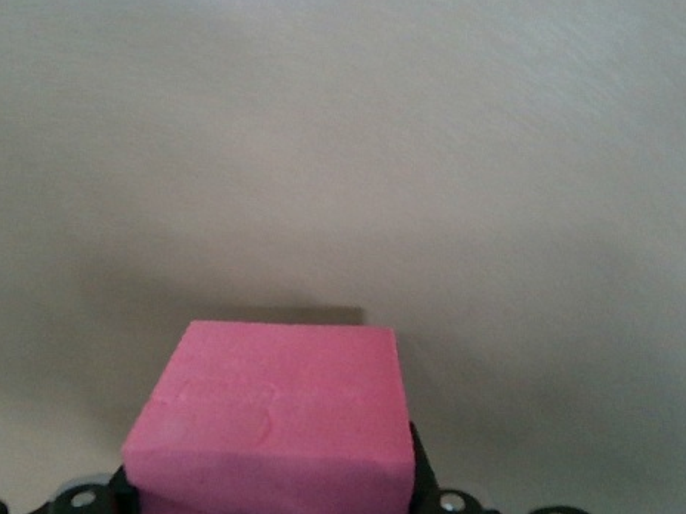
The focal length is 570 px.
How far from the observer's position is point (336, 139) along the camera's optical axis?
0.530 ft

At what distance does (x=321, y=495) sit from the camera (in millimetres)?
115

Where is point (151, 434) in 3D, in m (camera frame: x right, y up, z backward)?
(-0.039, -0.036, -0.115)

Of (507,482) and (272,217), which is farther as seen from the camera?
(507,482)

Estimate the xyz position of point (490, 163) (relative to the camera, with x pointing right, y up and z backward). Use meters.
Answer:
(0.042, 0.027, -0.165)

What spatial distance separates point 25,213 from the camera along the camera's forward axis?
16.7 centimetres

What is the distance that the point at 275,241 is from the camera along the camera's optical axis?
17.1cm

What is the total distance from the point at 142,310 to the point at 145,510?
70 millimetres

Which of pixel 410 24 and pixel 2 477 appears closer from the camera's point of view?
pixel 410 24

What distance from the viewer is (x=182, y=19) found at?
0.150m

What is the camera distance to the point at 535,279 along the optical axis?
178 mm

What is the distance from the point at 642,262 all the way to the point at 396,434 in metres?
0.104

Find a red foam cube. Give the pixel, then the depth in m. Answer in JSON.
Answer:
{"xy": [274, 421], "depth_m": 0.121}

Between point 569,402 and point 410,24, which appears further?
point 569,402

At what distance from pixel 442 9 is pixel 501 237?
0.067 meters

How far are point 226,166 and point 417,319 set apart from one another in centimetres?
7.5

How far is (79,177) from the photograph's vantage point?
164mm

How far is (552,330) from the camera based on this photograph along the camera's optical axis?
18.4 cm
